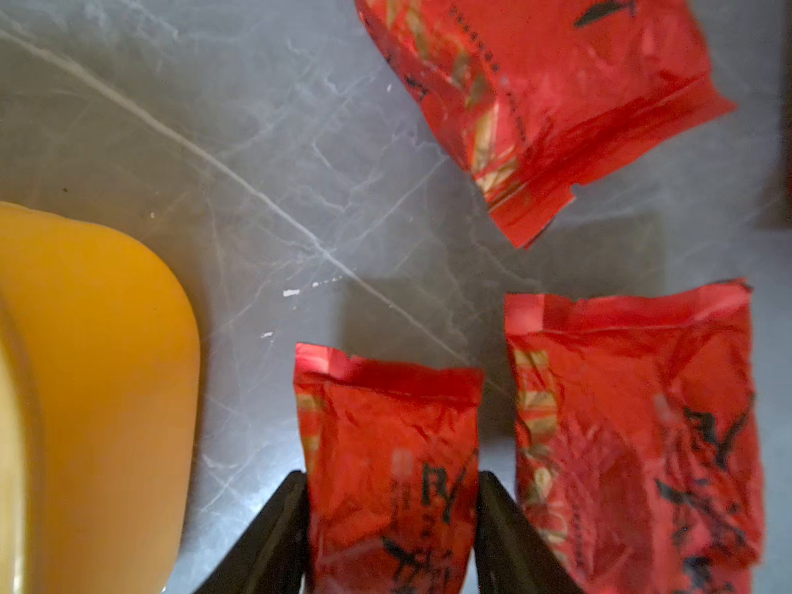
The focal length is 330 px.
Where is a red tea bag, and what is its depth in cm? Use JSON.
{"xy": [386, 417], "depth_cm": 8.2}
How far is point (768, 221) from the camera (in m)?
0.096
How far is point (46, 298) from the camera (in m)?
0.068
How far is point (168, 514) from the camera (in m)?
0.110
